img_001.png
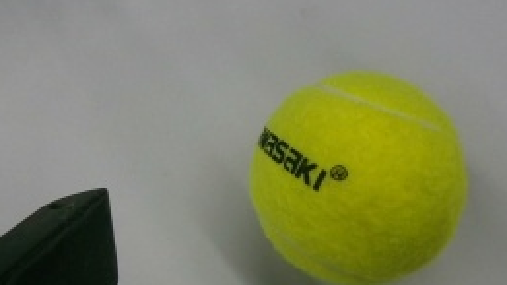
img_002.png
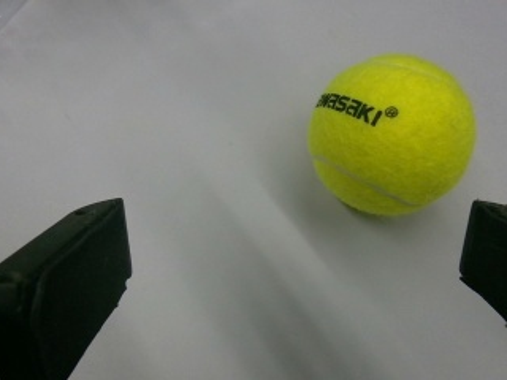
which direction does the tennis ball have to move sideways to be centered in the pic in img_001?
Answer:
left
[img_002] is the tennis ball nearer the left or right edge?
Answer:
right
